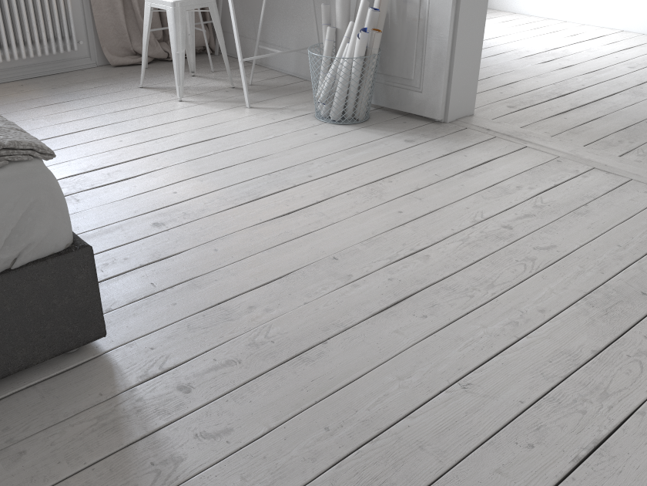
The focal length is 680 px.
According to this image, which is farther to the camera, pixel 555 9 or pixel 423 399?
pixel 555 9

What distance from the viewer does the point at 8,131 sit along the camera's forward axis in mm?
1673

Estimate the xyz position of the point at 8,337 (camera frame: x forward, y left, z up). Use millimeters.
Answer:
(1634, 763, -229)

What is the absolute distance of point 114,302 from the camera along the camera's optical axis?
80.5 inches

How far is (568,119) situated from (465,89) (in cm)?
58

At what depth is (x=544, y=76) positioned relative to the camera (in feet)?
14.5

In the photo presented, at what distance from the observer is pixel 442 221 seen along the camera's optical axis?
2568mm

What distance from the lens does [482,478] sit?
1.47 m

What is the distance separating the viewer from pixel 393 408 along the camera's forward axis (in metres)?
1.66

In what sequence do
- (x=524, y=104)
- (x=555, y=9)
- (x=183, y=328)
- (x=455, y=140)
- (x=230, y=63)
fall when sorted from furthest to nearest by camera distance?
(x=555, y=9)
(x=230, y=63)
(x=524, y=104)
(x=455, y=140)
(x=183, y=328)

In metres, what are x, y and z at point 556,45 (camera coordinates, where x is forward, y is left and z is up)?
(5.24, -1.77, 1.50)

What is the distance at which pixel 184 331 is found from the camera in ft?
6.29

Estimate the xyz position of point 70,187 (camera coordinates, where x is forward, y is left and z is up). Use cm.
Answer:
(279, 104, 23)

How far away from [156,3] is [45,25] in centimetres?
86

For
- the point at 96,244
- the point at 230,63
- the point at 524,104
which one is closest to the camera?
the point at 96,244

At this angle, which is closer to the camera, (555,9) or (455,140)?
(455,140)

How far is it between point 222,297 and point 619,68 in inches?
146

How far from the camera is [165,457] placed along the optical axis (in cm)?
150

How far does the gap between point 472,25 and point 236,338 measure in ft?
7.43

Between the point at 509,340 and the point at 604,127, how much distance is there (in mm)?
2068

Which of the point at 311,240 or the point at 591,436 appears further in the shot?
the point at 311,240

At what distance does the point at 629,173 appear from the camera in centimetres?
301

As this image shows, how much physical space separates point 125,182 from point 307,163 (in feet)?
2.60
